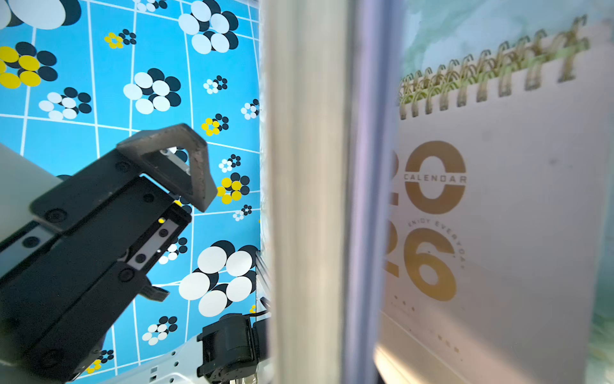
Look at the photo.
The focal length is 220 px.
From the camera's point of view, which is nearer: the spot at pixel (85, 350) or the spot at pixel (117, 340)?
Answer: The spot at pixel (85, 350).
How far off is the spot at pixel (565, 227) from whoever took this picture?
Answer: About 9.9 centimetres.
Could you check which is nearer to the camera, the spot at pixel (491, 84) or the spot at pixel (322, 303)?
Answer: The spot at pixel (322, 303).
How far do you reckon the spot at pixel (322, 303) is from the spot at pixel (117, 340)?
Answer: About 76.2 centimetres.
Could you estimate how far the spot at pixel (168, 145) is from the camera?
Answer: About 12.5 centimetres.
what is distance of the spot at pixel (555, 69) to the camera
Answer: About 10.0 centimetres.
